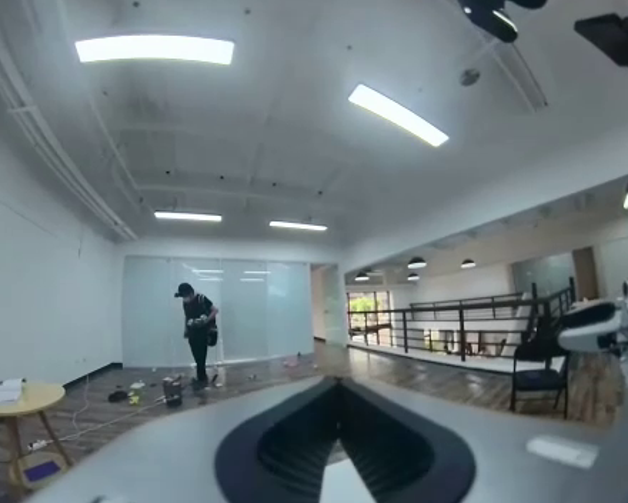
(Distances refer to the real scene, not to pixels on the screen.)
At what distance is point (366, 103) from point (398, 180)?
270.5cm

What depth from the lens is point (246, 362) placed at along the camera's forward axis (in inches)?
158.33

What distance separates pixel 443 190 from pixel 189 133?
3810 millimetres

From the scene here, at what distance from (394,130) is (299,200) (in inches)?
87.84

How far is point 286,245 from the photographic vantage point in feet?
16.54

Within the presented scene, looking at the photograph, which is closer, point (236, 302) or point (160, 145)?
point (160, 145)

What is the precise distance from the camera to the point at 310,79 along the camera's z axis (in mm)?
2105

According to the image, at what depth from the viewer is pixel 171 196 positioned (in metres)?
3.86

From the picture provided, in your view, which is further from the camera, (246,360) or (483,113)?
(246,360)

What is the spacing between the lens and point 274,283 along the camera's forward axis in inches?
186.58

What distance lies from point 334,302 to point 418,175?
11.722 feet

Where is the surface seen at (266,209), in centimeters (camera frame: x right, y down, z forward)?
(-106.2, -94.2, 479.2)

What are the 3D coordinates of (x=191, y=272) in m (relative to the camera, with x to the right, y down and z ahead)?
(-2.475, 0.377, 4.111)

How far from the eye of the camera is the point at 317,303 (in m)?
6.06

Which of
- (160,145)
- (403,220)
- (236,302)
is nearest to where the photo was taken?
(160,145)

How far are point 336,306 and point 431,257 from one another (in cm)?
295.0

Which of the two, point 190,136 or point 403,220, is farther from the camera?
point 403,220

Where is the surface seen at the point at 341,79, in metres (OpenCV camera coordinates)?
(0.269, -1.923, 2.096)

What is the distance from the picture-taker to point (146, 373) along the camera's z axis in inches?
113.43

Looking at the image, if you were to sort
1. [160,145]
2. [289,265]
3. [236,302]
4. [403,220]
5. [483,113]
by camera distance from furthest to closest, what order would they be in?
[289,265], [236,302], [403,220], [160,145], [483,113]

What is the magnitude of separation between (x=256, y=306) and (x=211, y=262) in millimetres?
1306

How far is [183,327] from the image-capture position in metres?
3.77

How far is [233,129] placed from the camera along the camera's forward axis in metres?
2.75
